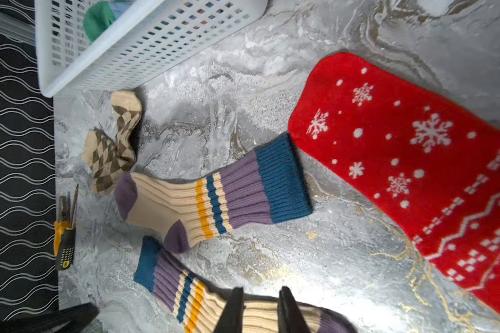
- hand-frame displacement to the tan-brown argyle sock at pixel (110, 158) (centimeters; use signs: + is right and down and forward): [-26.9, +4.2, +27.7]
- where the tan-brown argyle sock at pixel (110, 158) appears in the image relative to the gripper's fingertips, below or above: above
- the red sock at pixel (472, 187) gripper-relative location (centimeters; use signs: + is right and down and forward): [+12.7, -2.7, +5.2]
